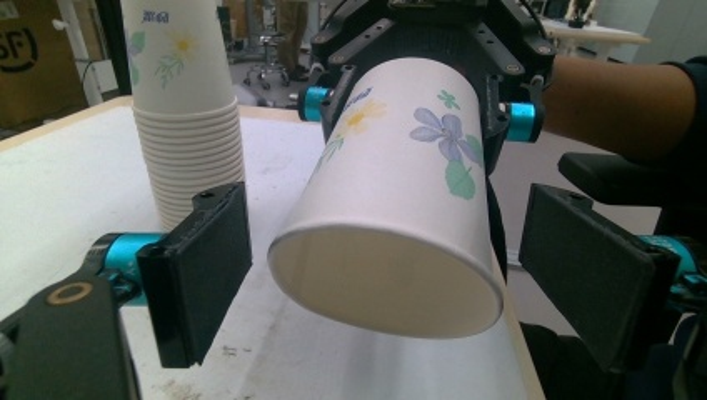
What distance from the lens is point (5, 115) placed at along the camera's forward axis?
1938mm

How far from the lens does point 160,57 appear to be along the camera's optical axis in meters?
0.223

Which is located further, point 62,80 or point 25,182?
point 62,80

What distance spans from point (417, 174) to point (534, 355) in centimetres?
31.4

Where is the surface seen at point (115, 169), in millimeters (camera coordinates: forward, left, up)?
(381, 252, 33)

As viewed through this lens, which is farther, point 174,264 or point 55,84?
point 55,84

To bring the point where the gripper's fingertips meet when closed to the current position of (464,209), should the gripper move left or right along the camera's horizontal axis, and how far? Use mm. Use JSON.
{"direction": "right", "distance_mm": 19}

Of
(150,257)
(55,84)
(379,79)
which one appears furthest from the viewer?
(55,84)

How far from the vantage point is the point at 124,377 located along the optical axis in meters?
0.044

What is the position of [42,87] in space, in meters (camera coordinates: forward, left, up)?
(2.049, 1.776, 0.643)

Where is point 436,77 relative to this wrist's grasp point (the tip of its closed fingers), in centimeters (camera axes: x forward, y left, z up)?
(1.7, -2.0, 5.2)

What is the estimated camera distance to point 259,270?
0.260 meters

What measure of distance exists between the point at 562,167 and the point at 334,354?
0.327 m

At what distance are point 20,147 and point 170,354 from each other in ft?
1.612

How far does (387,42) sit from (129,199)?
0.281 meters

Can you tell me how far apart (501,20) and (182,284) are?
0.588 feet

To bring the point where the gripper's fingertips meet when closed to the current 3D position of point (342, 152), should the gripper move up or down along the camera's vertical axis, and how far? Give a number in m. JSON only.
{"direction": "up", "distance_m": 0.021}

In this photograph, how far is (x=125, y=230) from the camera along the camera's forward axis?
29.2 cm

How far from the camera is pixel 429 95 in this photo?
121mm

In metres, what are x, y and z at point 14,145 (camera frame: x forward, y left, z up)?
(0.415, 0.392, 0.063)

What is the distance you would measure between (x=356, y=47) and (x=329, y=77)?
0.76 inches

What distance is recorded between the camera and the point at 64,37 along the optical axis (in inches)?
81.98

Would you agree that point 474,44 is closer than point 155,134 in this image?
Yes

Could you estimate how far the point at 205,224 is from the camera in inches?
3.07

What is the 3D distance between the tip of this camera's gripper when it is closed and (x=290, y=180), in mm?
282

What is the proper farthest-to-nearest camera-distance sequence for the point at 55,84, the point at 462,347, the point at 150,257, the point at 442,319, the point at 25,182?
the point at 55,84
the point at 25,182
the point at 462,347
the point at 442,319
the point at 150,257

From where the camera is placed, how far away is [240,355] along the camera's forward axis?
0.200 meters
